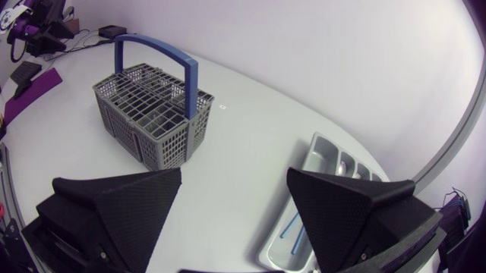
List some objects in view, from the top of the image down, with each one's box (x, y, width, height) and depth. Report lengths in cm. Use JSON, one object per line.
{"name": "gray dishwasher cutlery basket", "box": [93, 34, 121, 136], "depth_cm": 24.5}
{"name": "gray plastic cutlery tray", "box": [257, 133, 125, 140], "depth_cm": 44.4}
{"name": "metal spoon", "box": [337, 161, 10, 15], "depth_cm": 40.0}

